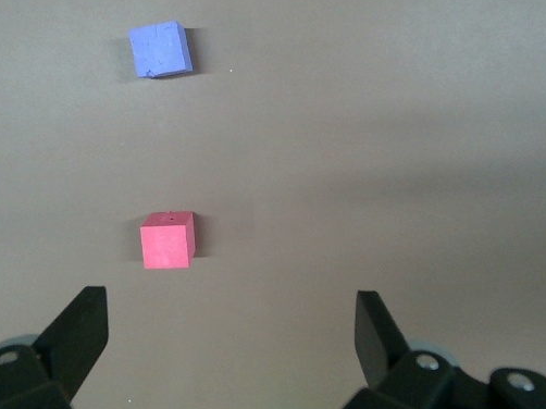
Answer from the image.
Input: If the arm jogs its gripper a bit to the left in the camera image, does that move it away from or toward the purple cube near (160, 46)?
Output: toward
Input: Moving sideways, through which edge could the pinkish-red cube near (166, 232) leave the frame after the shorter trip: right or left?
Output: left
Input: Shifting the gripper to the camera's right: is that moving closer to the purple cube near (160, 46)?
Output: no
